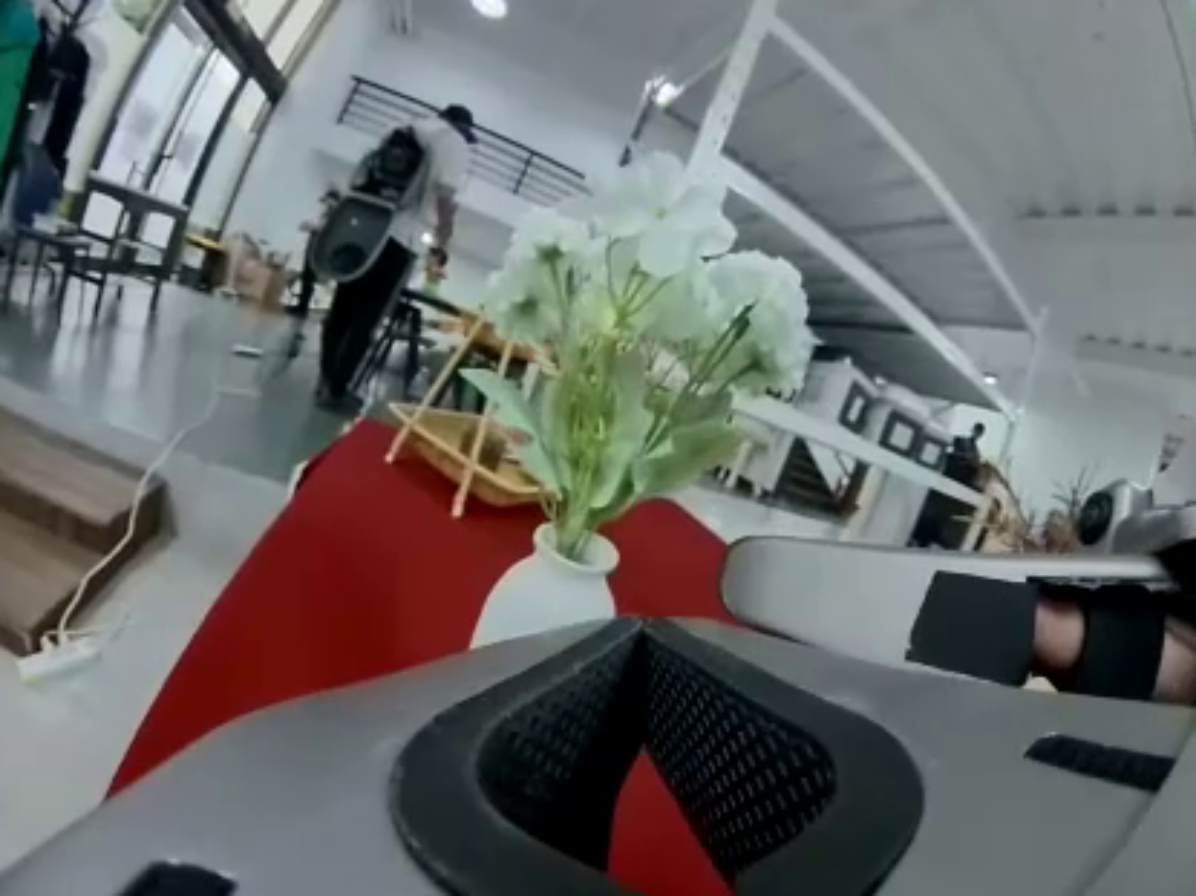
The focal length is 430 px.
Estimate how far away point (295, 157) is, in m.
4.206
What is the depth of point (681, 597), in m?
0.435
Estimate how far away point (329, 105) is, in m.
4.330
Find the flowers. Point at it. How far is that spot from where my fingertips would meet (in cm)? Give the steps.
Where the fingertips would meet: at (663, 607), depth ~ 11.0 cm
Flowers: at (649, 321), depth ~ 16.8 cm
Ahead = object depth - fingertip depth = 16.8 - 11.0 = 5.8 cm
Right of the fingertips ~ -0.2 cm
Down from the fingertips ~ -8.7 cm
Total distance = sqrt(ahead**2 + right**2 + down**2) = sqrt(5.8**2 + (-0.2)**2 + (-8.7)**2) = 10.5 cm
